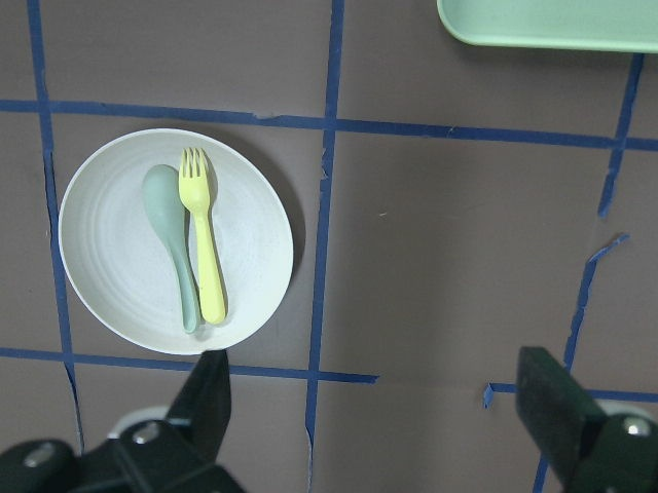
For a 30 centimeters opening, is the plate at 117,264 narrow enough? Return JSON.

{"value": true}

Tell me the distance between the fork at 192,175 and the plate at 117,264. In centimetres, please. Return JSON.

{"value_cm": 11.3}

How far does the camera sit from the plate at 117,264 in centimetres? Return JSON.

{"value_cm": 43.0}

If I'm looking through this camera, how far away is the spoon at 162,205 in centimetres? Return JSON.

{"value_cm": 40.2}

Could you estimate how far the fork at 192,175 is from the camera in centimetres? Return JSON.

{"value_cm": 39.6}

